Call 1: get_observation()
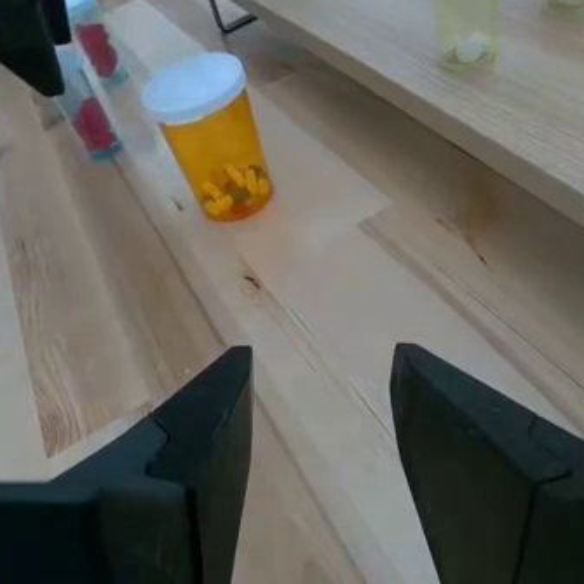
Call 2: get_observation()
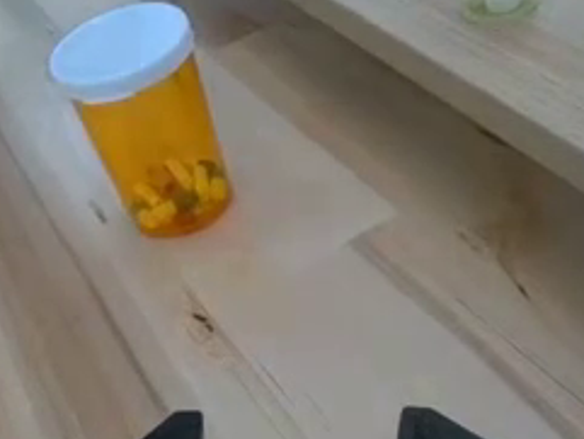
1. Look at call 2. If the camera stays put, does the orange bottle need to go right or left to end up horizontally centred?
Right
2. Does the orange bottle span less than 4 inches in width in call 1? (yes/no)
Yes
